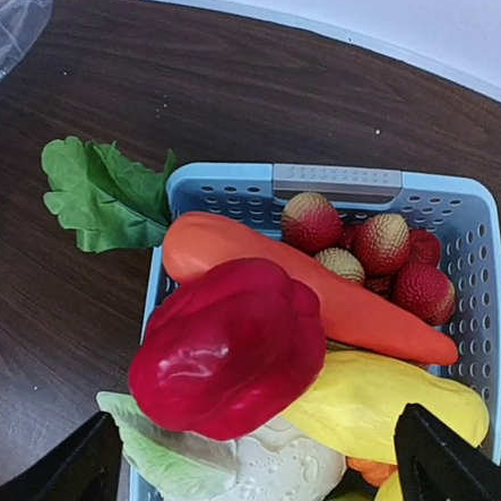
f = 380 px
State whether the yellow fruit appears left or right of the gripper.
Answer: right
Estimate the sideways and vertical offset of the light-blue basket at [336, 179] from the gripper's line of sight. In mm, please.
Answer: right: 48 millimeters, then up: 24 millimeters
Of the red pepper and the long orange carrot, which do my fingertips lie closer to?
Answer: the red pepper
What's the spacing between the jaw tips and the pale cabbage? In mm, please.
Answer: around 119 millimeters
